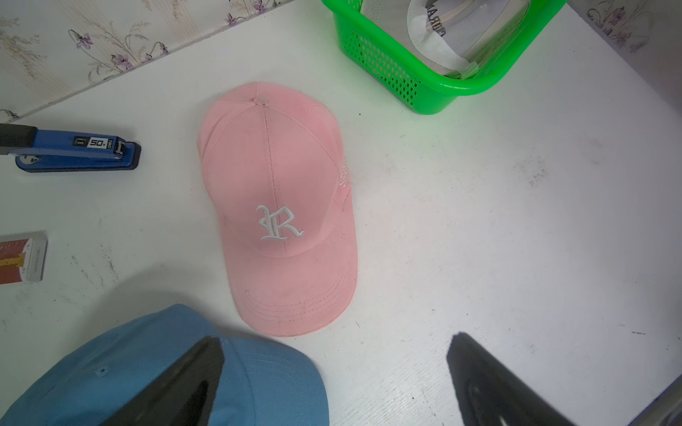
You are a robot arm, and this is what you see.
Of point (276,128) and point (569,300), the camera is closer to point (276,128).
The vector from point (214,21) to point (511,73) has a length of 49 centimetres.
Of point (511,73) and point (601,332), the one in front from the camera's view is point (601,332).
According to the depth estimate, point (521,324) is 29 centimetres from the camera.
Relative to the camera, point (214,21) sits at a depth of 40 centimetres.
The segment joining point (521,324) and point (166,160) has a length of 50 centimetres.
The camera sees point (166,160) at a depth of 33 centimetres.
